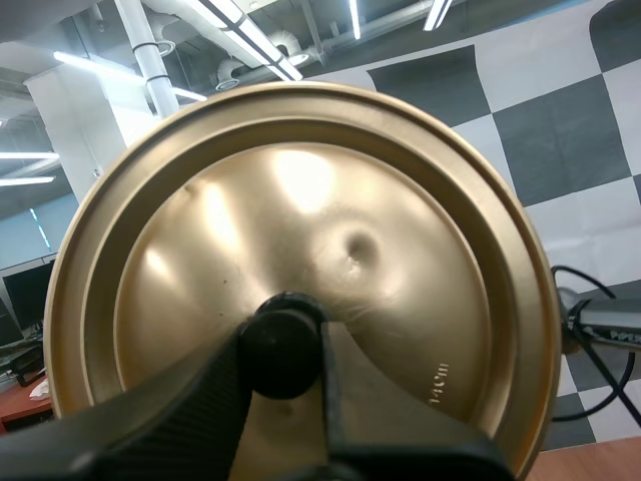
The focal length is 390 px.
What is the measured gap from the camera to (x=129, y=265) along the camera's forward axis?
155 mm

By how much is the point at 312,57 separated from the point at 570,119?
437.1 centimetres

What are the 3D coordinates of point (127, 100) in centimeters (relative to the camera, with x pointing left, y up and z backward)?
(185.1, 128.9, -357.9)

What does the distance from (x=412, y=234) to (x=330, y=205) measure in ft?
0.11

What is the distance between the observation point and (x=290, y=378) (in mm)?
114

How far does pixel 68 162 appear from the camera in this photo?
359.5cm

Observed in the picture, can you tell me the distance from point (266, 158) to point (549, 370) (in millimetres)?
129

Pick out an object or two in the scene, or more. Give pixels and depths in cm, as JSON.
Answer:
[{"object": "lid", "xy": [299, 199], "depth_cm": 15.2}]

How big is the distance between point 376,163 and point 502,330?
0.255 feet

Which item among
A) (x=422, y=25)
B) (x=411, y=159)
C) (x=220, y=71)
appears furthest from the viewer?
(x=422, y=25)

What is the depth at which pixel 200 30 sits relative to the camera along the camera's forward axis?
2.94m

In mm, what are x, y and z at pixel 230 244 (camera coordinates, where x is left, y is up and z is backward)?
(38, -2, -153)

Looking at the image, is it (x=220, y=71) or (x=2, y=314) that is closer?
(x=2, y=314)

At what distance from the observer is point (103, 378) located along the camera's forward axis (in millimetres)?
150

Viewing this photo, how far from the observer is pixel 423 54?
608 millimetres

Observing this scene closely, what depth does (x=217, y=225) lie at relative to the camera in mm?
154

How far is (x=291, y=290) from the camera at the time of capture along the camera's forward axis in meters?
0.15

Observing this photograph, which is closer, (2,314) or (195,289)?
(195,289)
